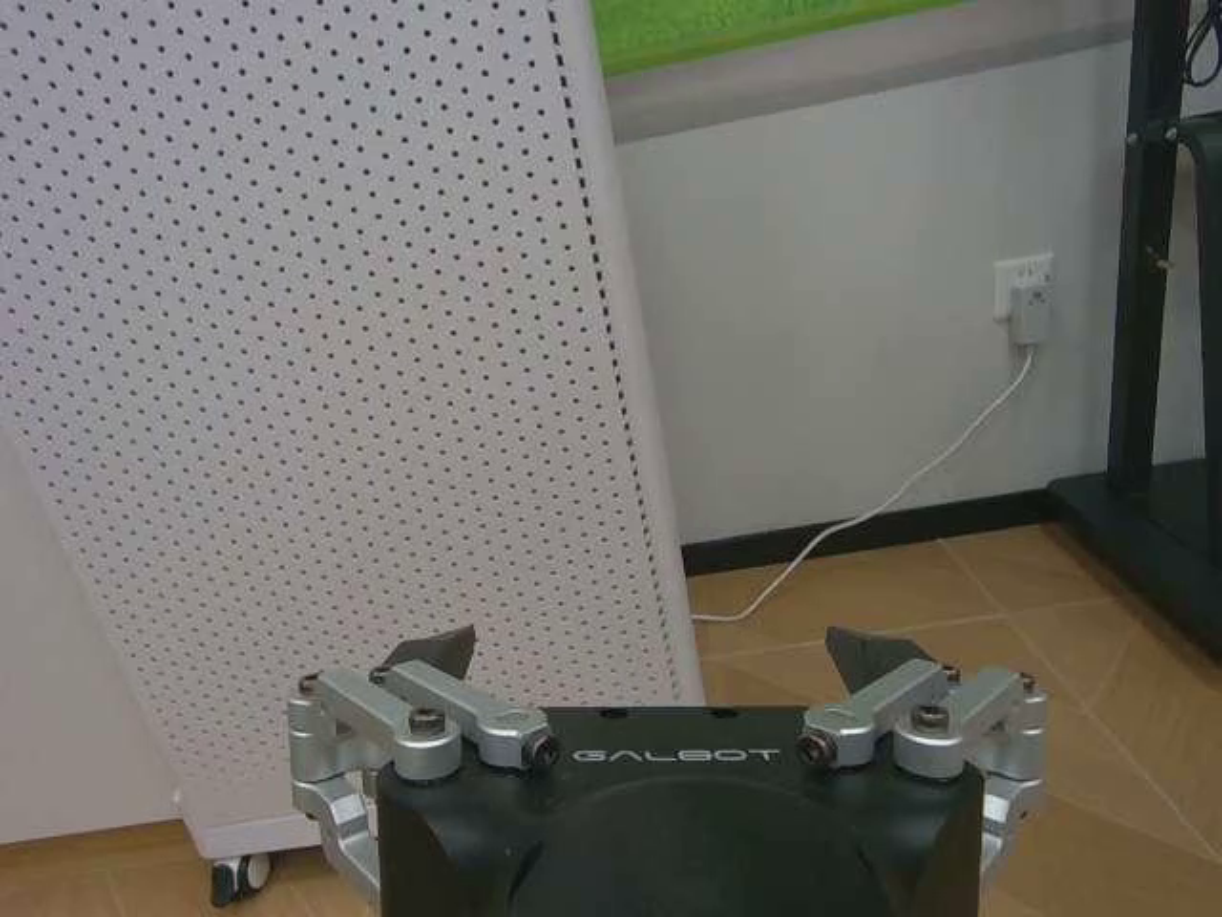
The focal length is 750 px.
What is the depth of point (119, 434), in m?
0.61
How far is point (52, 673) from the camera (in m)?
0.75
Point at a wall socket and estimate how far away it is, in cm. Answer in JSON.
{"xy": [1022, 274], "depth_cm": 106.8}
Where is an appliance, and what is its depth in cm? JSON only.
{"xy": [323, 383], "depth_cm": 59.9}
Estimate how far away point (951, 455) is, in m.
1.18
